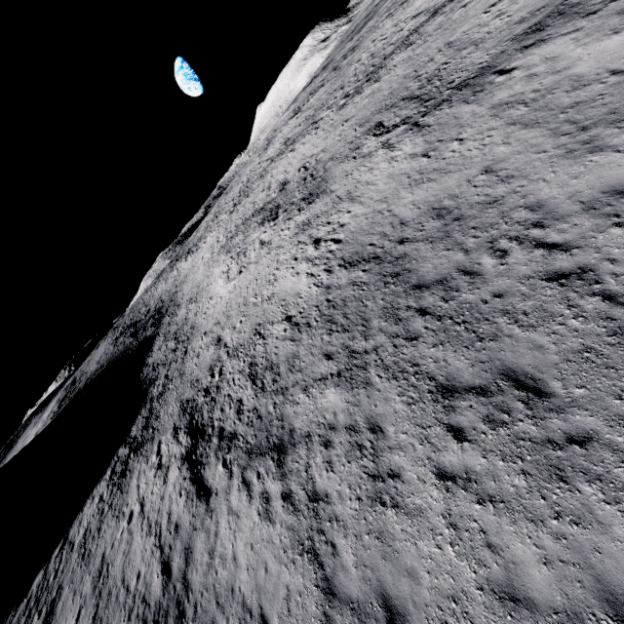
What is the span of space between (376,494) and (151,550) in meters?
11.6

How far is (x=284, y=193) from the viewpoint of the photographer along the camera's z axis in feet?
104

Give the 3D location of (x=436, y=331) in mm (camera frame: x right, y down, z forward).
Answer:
(3882, 624, 9742)

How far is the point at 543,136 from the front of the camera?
11078mm

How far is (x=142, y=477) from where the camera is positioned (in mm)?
18297

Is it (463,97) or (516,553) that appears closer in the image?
(516,553)

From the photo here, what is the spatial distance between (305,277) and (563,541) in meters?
14.4

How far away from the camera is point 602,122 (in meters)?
9.76

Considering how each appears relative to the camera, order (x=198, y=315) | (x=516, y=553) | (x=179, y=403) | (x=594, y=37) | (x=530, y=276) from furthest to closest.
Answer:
(x=198, y=315)
(x=179, y=403)
(x=594, y=37)
(x=530, y=276)
(x=516, y=553)

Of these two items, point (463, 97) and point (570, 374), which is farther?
point (463, 97)

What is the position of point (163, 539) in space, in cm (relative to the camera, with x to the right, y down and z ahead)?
(-639, 978, 1341)

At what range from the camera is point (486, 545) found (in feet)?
20.5

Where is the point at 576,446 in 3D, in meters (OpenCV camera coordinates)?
(5.19, 2.63, 6.12)

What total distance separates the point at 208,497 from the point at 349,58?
199 feet

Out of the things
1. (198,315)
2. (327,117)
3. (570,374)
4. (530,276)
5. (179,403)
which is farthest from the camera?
(327,117)

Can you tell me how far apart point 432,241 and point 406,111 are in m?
13.4

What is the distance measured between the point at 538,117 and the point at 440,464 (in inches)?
511

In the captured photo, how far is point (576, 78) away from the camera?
37.7 ft

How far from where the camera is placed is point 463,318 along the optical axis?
30.7ft

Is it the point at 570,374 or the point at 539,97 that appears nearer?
the point at 570,374

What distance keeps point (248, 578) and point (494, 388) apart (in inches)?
361

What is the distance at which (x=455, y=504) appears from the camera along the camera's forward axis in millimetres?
6949

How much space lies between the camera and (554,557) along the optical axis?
553 cm
